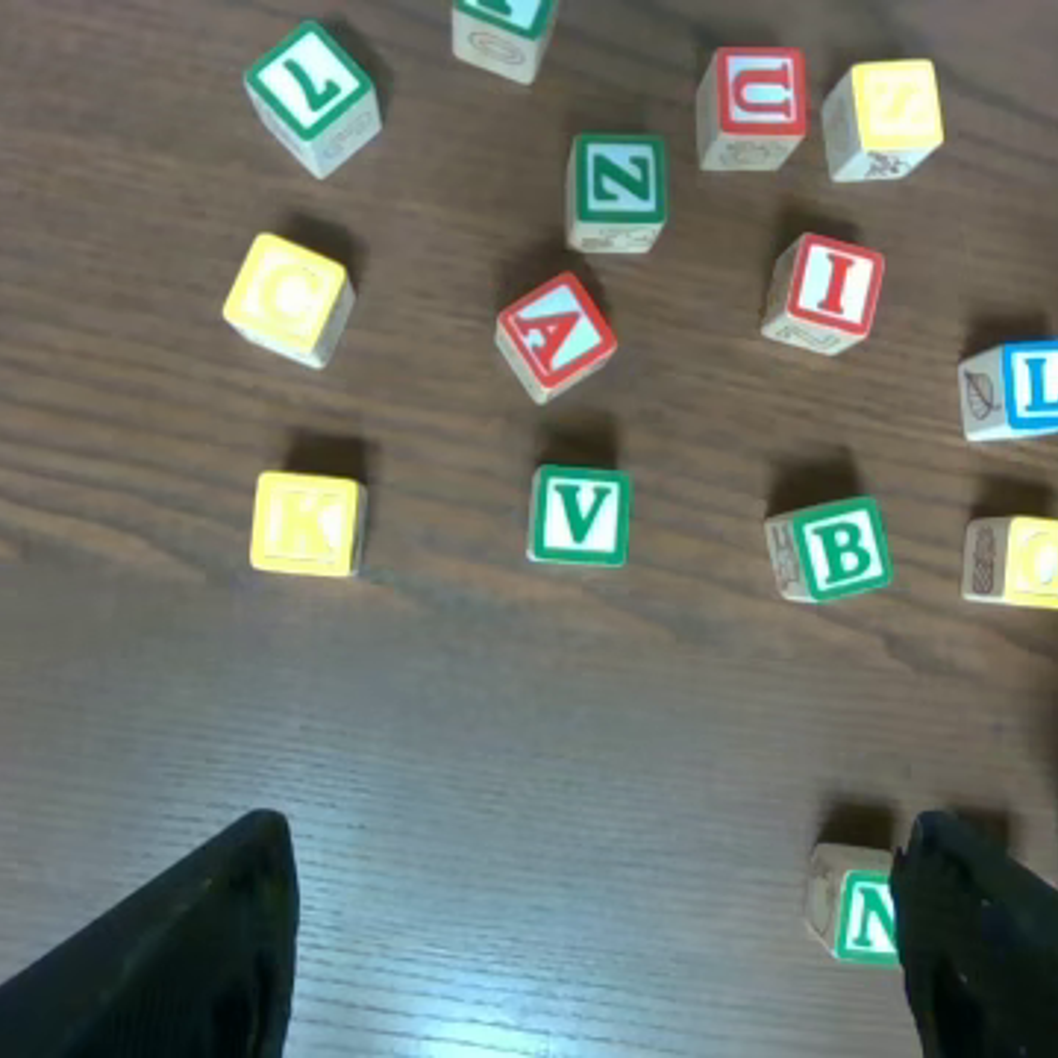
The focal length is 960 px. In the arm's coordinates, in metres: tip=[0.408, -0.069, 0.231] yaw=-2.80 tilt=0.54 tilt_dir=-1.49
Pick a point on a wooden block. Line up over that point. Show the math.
Wooden block: pixel (310, 86)
Where the gripper would land: (483, 668)
Offset right in the picture ~ -0.057 m
Offset up in the picture ~ 0.185 m
Picture right, in the arm's axes = (cos(yaw), sin(yaw)) = (cos(-2.80), sin(-2.80)) = (-0.942, -0.335)
Picture up, in the arm's axes = (-sin(yaw), cos(yaw)) = (0.335, -0.942)
Move = offset right * picture right + offset up * picture up = -0.057 * (-0.942, -0.335) + 0.185 * (0.335, -0.942) = (0.116, -0.155) m
Goal = tip + move = (0.408, -0.069) + (0.116, -0.155) = (0.524, -0.224) m
Distance to move = sqrt(0.116**2 + (-0.155)**2) = 0.194 m
Already lined up (within 0.02 m)? 0.194 >= 0.02, so no
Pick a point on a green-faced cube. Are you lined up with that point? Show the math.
Green-faced cube: pixel (618, 163)
Where the gripper would land: (483, 668)
Offset right in the picture ~ 0.041 m
Offset up in the picture ~ 0.166 m
Picture right, in the arm's axes = (cos(yaw), sin(yaw)) = (cos(-2.80), sin(-2.80)) = (-0.942, -0.335)
Picture up, in the arm's axes = (-sin(yaw), cos(yaw)) = (0.335, -0.942)
Move = offset right * picture right + offset up * picture up = 0.041 * (-0.942, -0.335) + 0.166 * (0.335, -0.942) = (0.017, -0.170) m
Goal = tip + move = (0.408, -0.069) + (0.017, -0.170) = (0.425, -0.239) m
Distance to move = sqrt(0.017**2 + (-0.170)**2) = 0.171 m
Lined up (within 0.02 m)? 0.171 >= 0.02, so no
